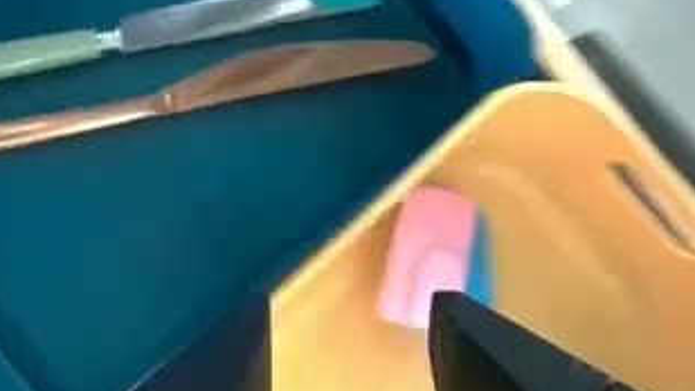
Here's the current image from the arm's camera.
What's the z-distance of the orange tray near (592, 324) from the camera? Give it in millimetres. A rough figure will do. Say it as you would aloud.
three hundred twenty-nine millimetres
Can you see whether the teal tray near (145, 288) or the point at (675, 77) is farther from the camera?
the point at (675, 77)
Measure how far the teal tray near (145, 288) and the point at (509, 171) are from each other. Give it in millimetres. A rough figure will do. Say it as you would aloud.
one hundred sixty-seven millimetres
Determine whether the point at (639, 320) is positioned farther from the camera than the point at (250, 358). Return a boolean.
true
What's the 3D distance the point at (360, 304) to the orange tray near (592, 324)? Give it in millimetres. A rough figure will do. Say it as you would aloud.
one hundred two millimetres
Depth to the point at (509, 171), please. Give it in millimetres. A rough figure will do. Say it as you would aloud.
three hundred twenty-four millimetres
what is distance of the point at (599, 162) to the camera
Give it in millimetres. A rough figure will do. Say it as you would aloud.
two hundred seventy-seven millimetres
